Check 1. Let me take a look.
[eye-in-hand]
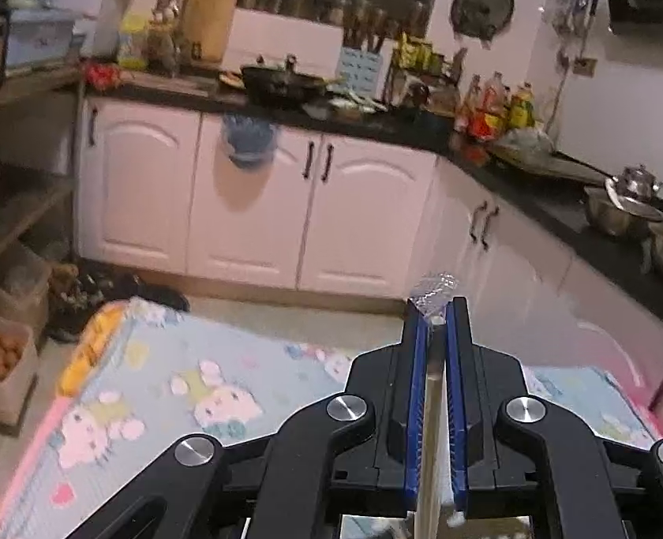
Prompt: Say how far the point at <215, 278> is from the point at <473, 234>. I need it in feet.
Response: 3.1

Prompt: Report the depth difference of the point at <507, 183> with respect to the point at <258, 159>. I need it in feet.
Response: -1.1

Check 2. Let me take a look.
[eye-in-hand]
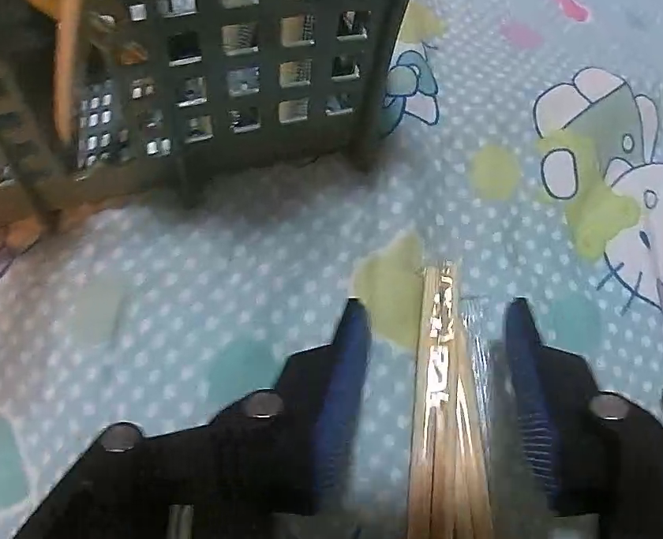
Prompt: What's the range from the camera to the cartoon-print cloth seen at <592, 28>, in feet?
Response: 0.7

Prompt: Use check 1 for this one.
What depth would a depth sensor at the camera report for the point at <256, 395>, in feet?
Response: 1.9

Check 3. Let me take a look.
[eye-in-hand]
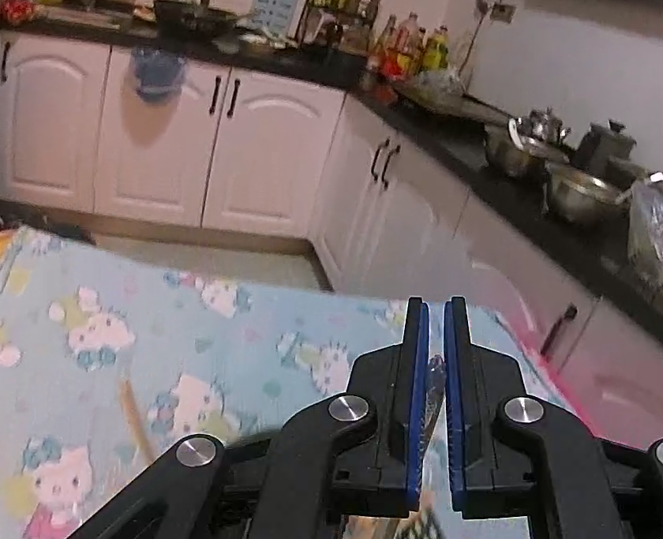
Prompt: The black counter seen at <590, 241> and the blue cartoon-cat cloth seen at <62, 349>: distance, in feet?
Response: 2.4

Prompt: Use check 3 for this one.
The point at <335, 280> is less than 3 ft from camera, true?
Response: No

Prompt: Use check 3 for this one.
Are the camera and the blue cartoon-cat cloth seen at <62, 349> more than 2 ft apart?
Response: No

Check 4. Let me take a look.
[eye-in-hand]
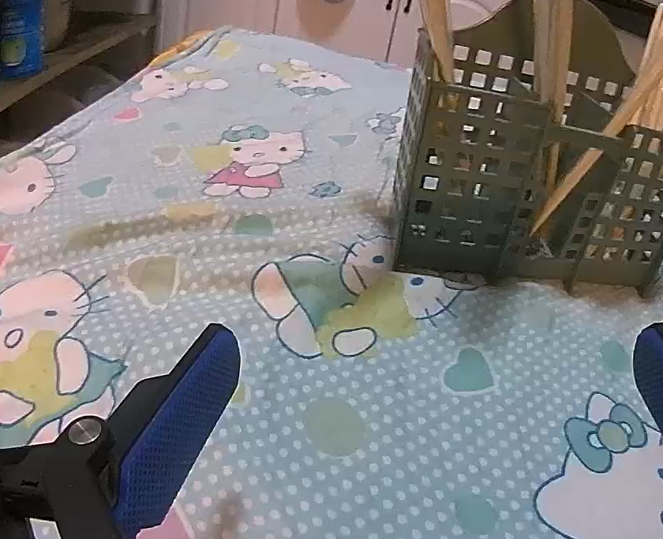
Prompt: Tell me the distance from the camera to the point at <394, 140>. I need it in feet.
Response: 1.3

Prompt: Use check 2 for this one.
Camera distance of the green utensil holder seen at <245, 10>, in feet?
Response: 0.3

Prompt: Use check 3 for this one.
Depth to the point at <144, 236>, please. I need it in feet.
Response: 5.5

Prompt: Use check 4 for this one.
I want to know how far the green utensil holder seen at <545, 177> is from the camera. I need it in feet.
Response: 0.8

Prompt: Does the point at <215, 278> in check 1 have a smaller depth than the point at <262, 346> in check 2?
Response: No

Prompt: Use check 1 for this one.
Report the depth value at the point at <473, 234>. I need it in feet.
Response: 4.4

